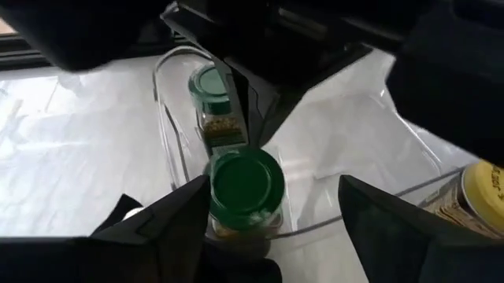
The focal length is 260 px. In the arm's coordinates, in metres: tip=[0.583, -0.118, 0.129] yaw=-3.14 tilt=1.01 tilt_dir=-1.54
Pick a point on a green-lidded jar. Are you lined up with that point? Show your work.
Green-lidded jar: at (246, 189)
Going straight down, the gripper lands at: (276, 203)
Offset right in the image ≈ -0.015 m
Offset up in the image ≈ 0.006 m
Image right, in the arm's axes = (cos(yaw), sin(yaw)) = (cos(-3.14), sin(-3.14)) = (-1.000, -0.002)
Image up, in the arm's axes = (-sin(yaw), cos(yaw)) = (0.002, -1.000)
Move = offset right · image right + offset up · image up = -0.015 · (-1.000, -0.002) + 0.006 · (0.002, -1.000) = (0.015, -0.006) m
Goal = tip + move = (0.583, -0.118) + (0.015, -0.006) = (0.598, -0.124) m
Distance to move = √(0.015² + (-0.006)²) = 0.016 m
Lined up (within 0.02 m)? 0.016 < 0.02, so yes
